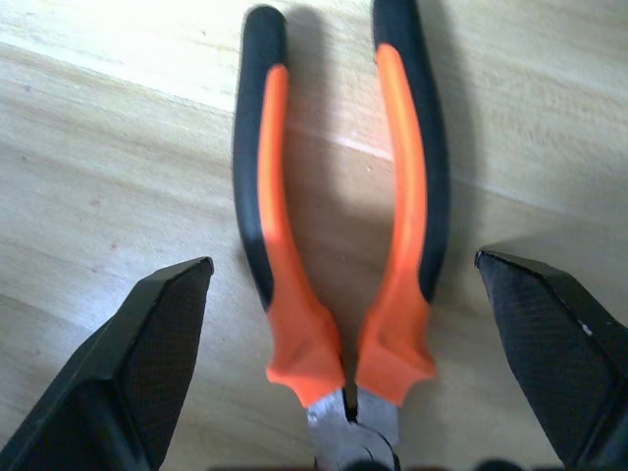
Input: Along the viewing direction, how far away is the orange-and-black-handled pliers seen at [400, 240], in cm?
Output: 9.3
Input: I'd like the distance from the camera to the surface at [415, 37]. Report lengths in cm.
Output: 9.0
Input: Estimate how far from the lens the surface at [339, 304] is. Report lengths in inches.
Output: 4.3
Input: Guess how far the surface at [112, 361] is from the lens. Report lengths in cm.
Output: 6.0
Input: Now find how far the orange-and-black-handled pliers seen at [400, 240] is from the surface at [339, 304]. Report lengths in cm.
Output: 2.9
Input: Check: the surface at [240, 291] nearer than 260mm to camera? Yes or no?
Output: Yes
